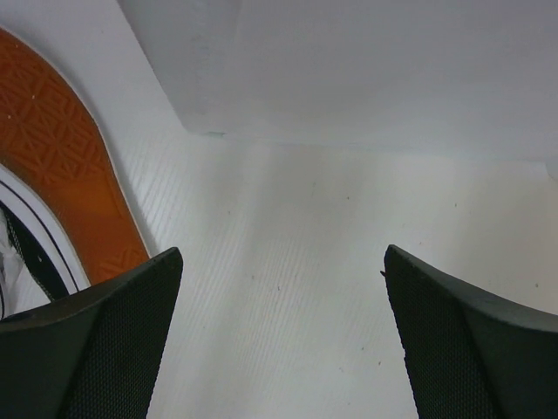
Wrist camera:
What's the z-distance of the spot at (x=87, y=402) from the camera, in m?

Approximately 0.080 meters

What's the depth to the spot at (x=350, y=390), in m?

Approximately 0.364 meters

From where this photo was taken, how far away is the spot at (x=421, y=197), in m?

Approximately 0.355 meters

Work out how much farther the spot at (x=185, y=161) lies from the camera than the spot at (x=58, y=318) does. I need it in m.

Approximately 0.224 meters

